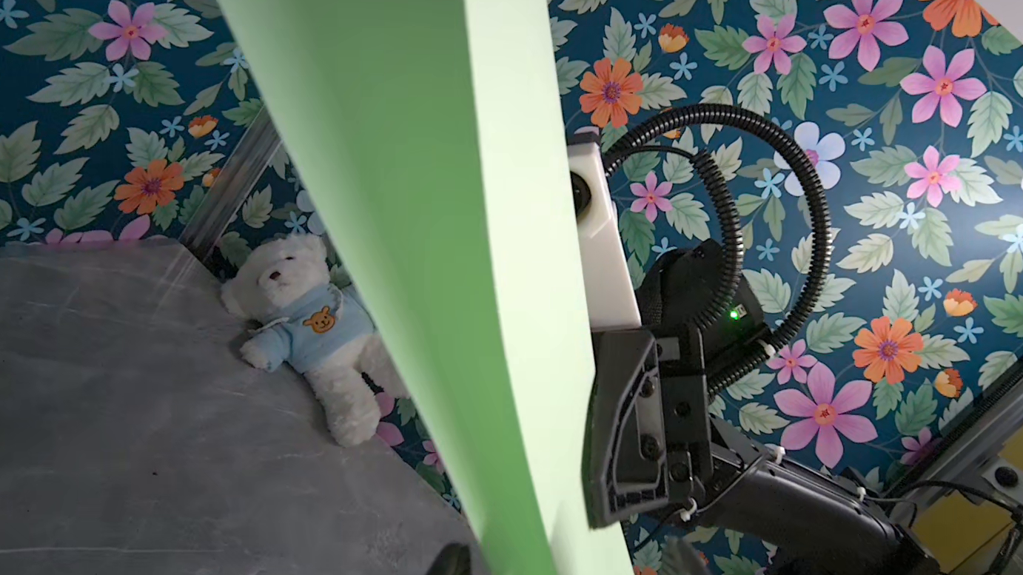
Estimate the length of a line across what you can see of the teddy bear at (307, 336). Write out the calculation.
True size ~ 30.5 cm
Edge pixels: (252, 252), (372, 436)
Apparent size = sqrt((372 - 252)**2 + (436 - 252)**2) = 220 px
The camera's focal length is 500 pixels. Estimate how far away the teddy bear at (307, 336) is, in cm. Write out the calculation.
Depth = focal length * true size / apparent size = 500 * 30.5 / 220 = 69.3 cm
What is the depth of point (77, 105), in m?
0.529
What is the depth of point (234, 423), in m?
0.593
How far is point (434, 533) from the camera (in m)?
0.690
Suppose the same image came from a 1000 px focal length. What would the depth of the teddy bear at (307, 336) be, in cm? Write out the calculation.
Depth = focal length * true size / apparent size = 1000 * 30.5 / 220 = 138.6 cm
